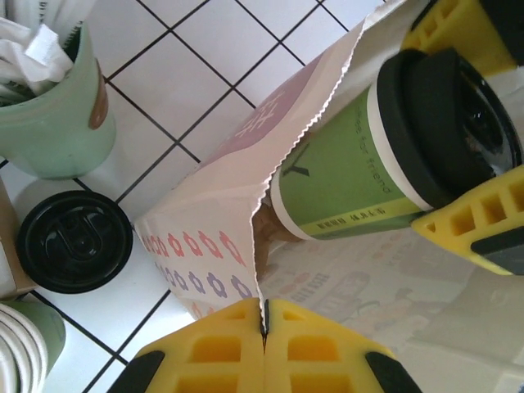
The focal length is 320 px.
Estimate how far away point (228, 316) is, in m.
0.080
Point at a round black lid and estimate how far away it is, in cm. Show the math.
Position in the image: (74, 241)
Opposite edges: (37, 204), (112, 279)
Span in pixels = √((112 - 37)² + (279 - 204)²) = 106 px
Physical span ≈ 9.3 cm
Depth = focal length · physical span / span in pixels = 320 · 9.3 / 106 = 28.1 cm
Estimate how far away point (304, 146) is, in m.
0.195
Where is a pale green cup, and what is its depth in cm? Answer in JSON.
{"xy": [49, 123], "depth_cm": 21.0}
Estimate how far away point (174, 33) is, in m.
0.385
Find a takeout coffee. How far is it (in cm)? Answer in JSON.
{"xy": [344, 168], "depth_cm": 15.8}
